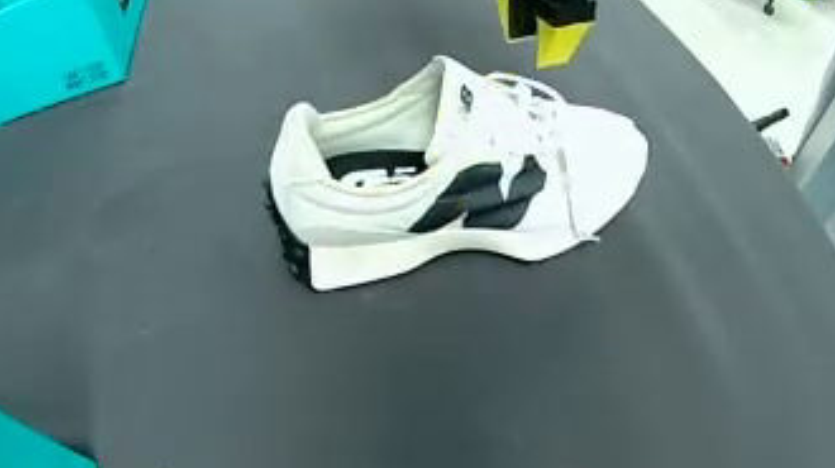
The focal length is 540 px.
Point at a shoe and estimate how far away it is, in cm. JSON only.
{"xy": [464, 160], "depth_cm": 31.5}
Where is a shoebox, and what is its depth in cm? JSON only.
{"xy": [3, 46], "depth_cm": 42.1}
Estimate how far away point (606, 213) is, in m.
0.364
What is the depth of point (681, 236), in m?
0.383
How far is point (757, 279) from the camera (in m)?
0.360
